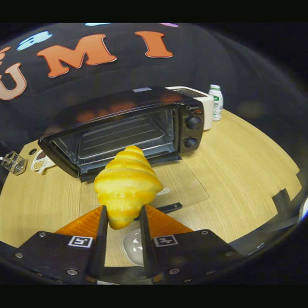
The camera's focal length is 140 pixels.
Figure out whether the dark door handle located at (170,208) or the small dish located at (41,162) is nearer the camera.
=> The dark door handle
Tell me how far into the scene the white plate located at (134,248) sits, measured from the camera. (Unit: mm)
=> 216 millimetres
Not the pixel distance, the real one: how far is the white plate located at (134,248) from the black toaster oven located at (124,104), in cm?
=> 35 centimetres
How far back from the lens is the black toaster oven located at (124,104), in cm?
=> 29 centimetres
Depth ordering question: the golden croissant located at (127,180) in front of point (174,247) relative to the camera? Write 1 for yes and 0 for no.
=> 0
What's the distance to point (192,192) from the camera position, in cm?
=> 31 centimetres
